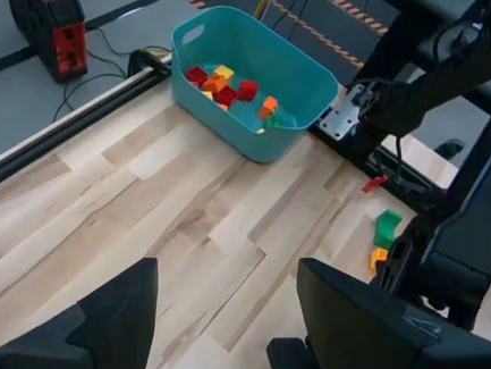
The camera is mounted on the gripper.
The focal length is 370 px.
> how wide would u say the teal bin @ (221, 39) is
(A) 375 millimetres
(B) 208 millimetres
(B) 208 millimetres
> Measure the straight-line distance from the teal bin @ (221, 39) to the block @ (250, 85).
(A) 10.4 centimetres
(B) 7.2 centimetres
(A) 10.4 centimetres
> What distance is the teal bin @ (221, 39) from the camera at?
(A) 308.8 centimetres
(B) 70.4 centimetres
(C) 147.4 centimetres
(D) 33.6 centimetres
(B) 70.4 centimetres
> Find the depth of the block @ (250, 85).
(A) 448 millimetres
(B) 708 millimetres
(B) 708 millimetres
